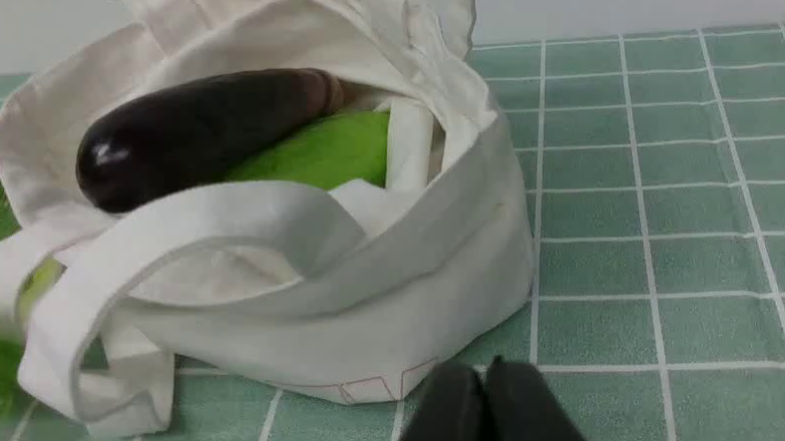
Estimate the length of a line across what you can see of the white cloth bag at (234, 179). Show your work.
Physical size ≈ 19.3 cm
Endpoints: (14, 210), (512, 142)
Size in pixels = √((512 - 14)² + (210 - 142)²) = 503 px
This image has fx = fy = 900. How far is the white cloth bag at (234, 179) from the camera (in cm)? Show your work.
Depth = focal length × physical size / size in pixels = 900 × 19.3 / 503 = 34.5 cm
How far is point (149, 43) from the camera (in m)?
0.437
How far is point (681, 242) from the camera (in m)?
0.420
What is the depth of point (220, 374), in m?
0.366
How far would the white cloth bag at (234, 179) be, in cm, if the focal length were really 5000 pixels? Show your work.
Depth = focal length × physical size / size in pixels = 5000 × 19.3 / 503 = 191.8 cm
